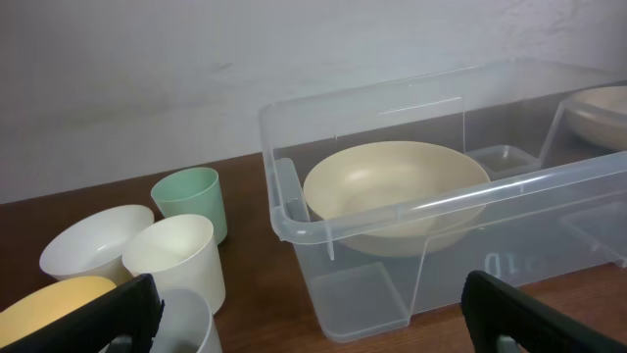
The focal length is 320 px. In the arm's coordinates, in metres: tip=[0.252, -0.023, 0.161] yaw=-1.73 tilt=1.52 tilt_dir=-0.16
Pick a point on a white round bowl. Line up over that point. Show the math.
White round bowl: at (83, 251)
Spot straight below the gripper: below the image
Gap right in the image ≈ -0.314 m
Gap up in the image ≈ 0.236 m
Image right, in the arm's axes = (cos(yaw), sin(yaw)) = (cos(-1.73), sin(-1.73)) = (-0.159, -0.987)
Image up, in the arm's axes = (-sin(yaw), cos(yaw)) = (0.987, -0.159)
Move = gap right × image right + gap up × image up = -0.314 × (-0.159, -0.987) + 0.236 × (0.987, -0.159) = (0.283, 0.272) m
Goal = tip + move = (0.252, -0.023) + (0.283, 0.272) = (0.535, 0.249) m
Length of the move = √(0.283² + 0.272²) = 0.393 m
Lined up before moving (within 0.02 m)? 0.393 ≥ 0.02, so no
